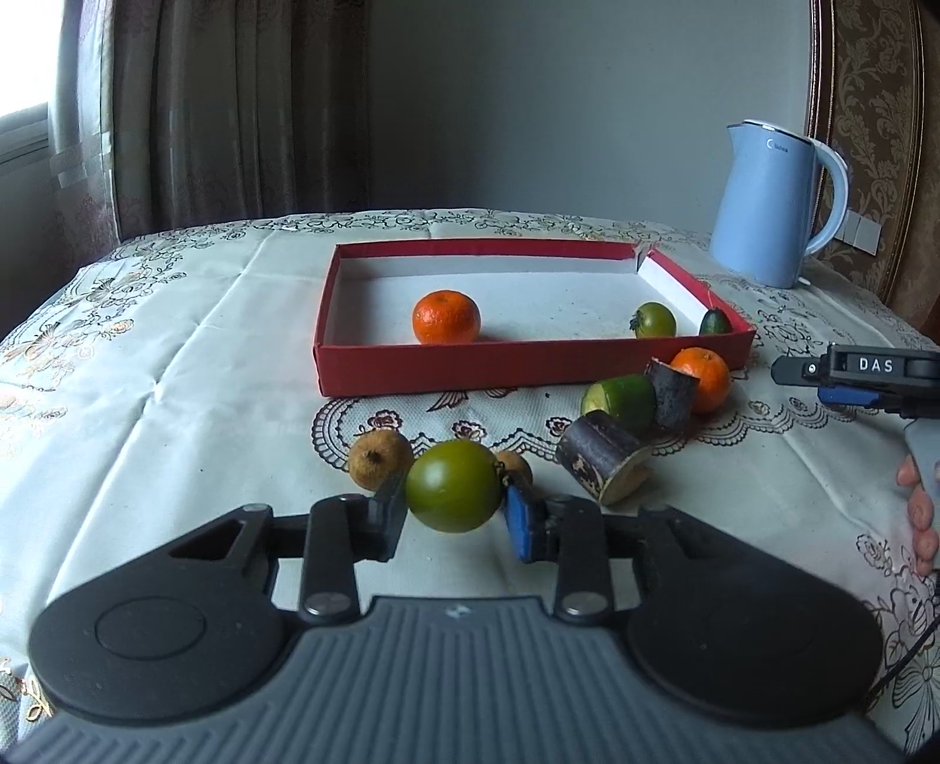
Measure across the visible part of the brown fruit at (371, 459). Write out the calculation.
True size ≈ 2.9 cm
Edge pixels: (349, 474), (405, 438)
Size in the image = √((405 − 349)² + (474 − 438)²) = 67 px
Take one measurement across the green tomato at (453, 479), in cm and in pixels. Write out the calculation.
True size ≈ 2.9 cm
Edge pixels: (453, 440), (453, 532)
Size in the image = 532 − 440 = 92 px
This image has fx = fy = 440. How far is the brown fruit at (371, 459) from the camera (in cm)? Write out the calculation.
Distance = focal length × true size / size in the image = 440 × 2.9 / 67 = 19.0 cm
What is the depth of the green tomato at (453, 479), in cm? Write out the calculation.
Distance = focal length × true size / size in the image = 440 × 2.9 / 92 = 13.9 cm
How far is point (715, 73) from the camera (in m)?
0.78
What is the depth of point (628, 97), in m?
0.90
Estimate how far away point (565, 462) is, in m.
0.20
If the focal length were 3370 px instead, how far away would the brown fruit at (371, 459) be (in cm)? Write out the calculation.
Distance = focal length × true size / size in the image = 3370 × 2.9 / 67 = 145.9 cm
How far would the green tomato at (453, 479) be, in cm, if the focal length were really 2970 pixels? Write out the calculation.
Distance = focal length × true size / size in the image = 2970 × 2.9 / 92 = 93.6 cm
